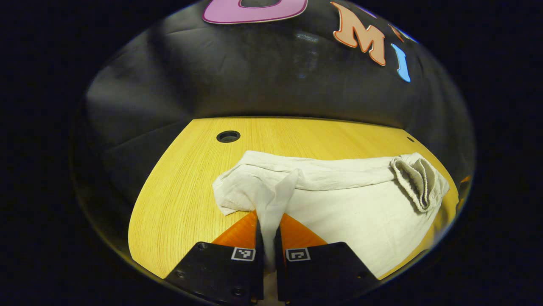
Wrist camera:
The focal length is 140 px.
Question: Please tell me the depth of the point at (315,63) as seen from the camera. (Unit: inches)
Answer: 11.2 in

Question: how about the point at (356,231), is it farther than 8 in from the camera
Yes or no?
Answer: no

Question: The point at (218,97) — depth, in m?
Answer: 0.324 m

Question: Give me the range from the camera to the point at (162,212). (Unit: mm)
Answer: 119 mm

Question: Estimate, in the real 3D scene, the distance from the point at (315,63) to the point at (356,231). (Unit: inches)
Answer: 17.0 in

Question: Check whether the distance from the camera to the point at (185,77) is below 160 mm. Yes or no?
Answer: no

